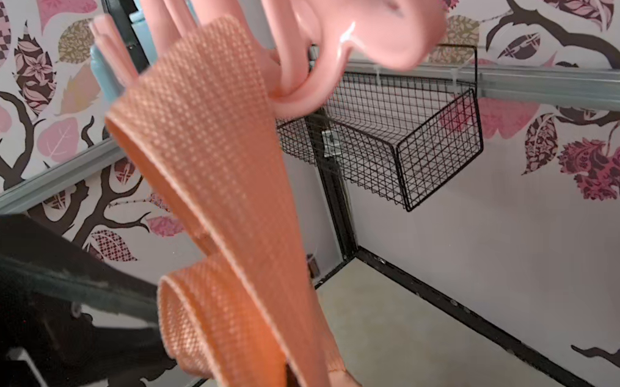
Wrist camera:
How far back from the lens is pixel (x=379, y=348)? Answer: 0.744 m
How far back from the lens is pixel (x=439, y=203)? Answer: 0.710 m
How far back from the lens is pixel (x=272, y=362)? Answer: 0.082 m
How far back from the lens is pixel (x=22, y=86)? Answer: 0.544 m
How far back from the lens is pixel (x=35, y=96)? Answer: 0.557 m
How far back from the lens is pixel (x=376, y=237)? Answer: 0.897 m
